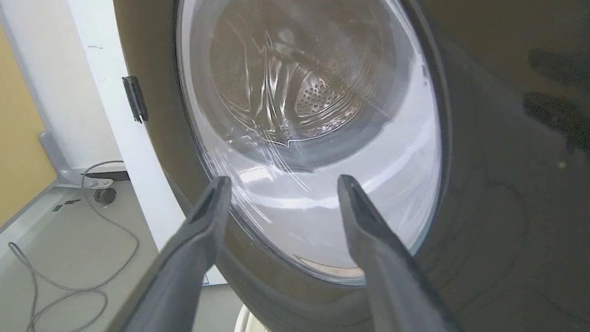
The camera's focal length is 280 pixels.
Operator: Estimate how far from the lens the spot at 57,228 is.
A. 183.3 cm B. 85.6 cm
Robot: B
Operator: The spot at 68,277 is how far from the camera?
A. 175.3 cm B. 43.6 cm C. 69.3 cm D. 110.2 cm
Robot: C
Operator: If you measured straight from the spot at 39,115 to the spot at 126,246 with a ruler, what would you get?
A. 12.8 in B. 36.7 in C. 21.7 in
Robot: C
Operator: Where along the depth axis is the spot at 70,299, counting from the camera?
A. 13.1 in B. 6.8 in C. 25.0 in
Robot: C
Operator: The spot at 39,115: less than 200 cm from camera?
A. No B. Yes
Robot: B
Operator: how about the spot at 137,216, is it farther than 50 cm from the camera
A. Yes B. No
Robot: A
